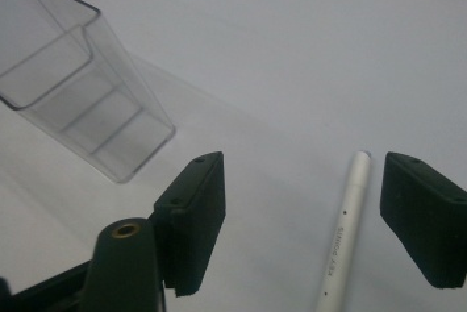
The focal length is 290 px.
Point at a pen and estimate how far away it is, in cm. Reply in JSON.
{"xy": [345, 233], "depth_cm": 16.4}
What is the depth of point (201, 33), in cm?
28.4
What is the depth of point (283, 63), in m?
0.25
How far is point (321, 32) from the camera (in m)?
0.27
